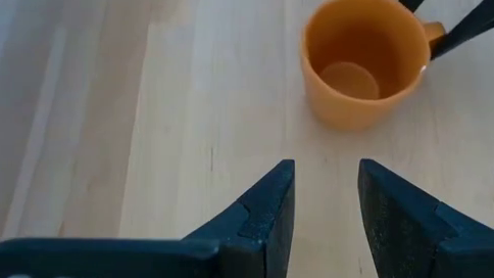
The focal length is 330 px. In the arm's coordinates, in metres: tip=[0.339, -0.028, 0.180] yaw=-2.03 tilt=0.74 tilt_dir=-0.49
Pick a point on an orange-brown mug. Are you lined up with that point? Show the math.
Orange-brown mug: pixel (365, 40)
Spot straight below the gripper: (301, 220)
Error right in the picture ≈ 0.054 m
Error up in the picture ≈ 0.144 m
Picture right, in the arm's axes = (cos(yaw), sin(yaw)) = (cos(-2.03), sin(-2.03)) = (-0.443, -0.896)
Picture up, in the arm's axes = (-sin(yaw), cos(yaw)) = (0.896, -0.443)
Move = error right × picture right + error up × picture up = 0.054 × (-0.443, -0.896) + 0.144 × (0.896, -0.443) = (0.105, -0.112) m
Target = tip + move = (0.339, -0.028) + (0.105, -0.112) = (0.444, -0.140) m
Distance to move = √(0.105² + (-0.112)²) = 0.154 m
Lined up (within 0.02 m)? 0.154 ≥ 0.02, so no
